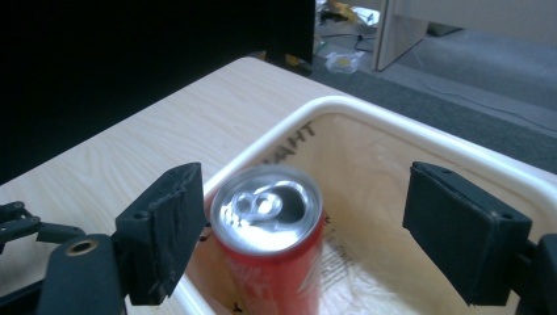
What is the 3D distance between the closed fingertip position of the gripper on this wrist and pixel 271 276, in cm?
5.1

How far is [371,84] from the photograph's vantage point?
5.153 feet

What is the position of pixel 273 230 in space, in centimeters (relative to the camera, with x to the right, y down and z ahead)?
(-0.2, 3.3, 12.8)

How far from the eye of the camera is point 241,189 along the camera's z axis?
146 millimetres

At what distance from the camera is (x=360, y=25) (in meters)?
2.078

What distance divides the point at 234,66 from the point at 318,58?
1.378 m

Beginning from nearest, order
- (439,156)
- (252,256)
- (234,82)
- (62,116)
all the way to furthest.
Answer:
(252,256), (439,156), (234,82), (62,116)

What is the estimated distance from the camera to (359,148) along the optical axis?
0.688 feet

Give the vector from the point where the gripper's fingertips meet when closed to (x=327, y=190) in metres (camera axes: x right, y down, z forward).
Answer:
(0.036, 0.024, 0.144)

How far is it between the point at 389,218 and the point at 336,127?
88 mm

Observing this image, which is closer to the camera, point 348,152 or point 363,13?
point 348,152

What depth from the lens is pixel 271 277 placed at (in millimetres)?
129

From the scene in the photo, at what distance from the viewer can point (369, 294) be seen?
0.241 m

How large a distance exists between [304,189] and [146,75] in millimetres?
1135

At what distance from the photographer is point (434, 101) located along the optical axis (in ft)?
4.705

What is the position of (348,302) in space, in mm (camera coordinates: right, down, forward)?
(59, 122, 239)

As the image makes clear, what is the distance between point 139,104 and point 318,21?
1.610 metres

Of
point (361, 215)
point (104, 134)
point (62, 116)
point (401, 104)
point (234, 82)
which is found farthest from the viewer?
point (401, 104)

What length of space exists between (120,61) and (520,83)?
1.885 meters

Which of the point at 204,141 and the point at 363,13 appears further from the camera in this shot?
the point at 363,13

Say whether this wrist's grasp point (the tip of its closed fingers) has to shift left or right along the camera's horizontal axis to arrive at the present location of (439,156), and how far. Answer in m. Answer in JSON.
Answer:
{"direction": "right", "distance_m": 0.087}

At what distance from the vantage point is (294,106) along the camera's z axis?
1.469 ft

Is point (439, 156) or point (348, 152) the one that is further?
point (348, 152)

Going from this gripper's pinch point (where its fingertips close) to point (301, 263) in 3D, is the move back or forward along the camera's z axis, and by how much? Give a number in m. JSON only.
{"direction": "forward", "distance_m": 0.018}

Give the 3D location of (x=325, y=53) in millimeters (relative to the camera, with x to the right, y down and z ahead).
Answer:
(304, -675, 1843)

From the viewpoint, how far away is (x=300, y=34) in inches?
57.44

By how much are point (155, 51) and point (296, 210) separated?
1149mm
